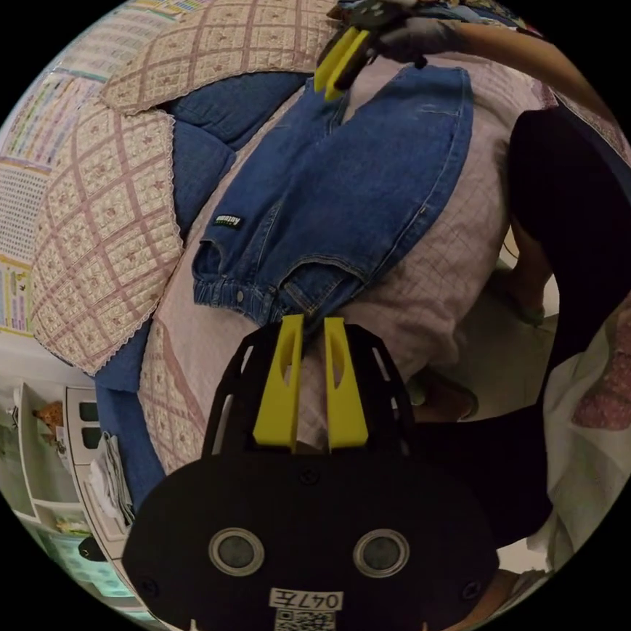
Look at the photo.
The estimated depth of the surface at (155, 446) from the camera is 61.5 cm.
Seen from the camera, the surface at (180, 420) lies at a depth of 49.8 cm.
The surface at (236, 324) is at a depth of 38.9 cm.
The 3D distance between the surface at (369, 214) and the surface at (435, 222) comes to 9.6 cm.
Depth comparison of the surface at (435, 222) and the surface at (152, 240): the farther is the surface at (152, 240).
